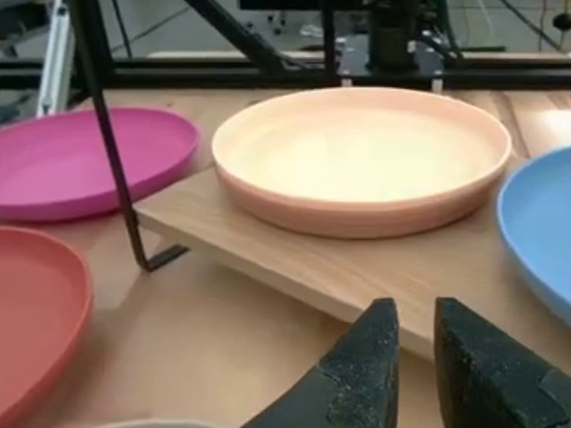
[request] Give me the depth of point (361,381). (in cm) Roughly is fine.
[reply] 7 centimeters.
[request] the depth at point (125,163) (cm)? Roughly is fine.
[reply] 49 centimeters.
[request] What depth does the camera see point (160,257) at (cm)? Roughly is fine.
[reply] 37 centimeters.
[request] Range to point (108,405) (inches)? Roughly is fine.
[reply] 11 inches.
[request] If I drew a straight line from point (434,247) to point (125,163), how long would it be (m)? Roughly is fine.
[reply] 0.30 meters.
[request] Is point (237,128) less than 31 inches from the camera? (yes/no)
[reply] Yes.
